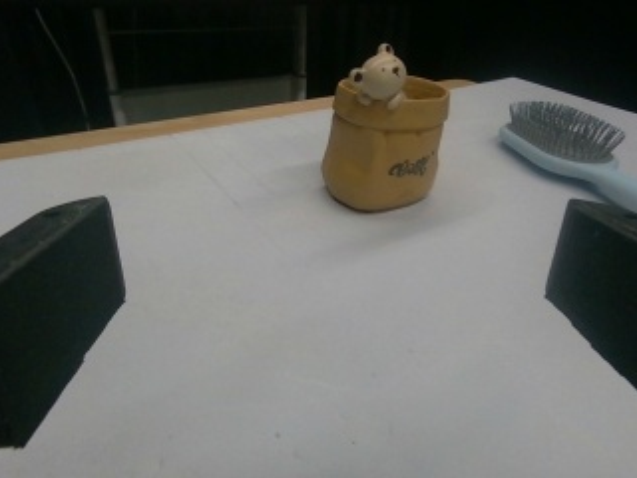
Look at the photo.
Judging by depth only, is the surface at <247, 385> nearer to the viewer than the surface at <255, 32>? True or false?
Answer:
True.
Which is closest to the camera between the surface at <303, 128> and the surface at <44, 94>?
Answer:
The surface at <303, 128>.
how far away is the surface at <166, 347> from the camera in this shot
Answer:
19.5 centimeters.
Work out whether the surface at <291, 437> or the surface at <36, 126> is the more distant one.
Answer:
The surface at <36, 126>.
How far is the surface at <166, 347> from the surface at <247, 385>?
Answer:
4.4 centimeters.
Please estimate how far the surface at <303, 128> lies from the surface at <36, 126>.
Answer:
130.9 centimeters.
Determine the distance from the surface at <44, 94> to the surface at <255, 32>.
Answer:
79.6 centimeters.
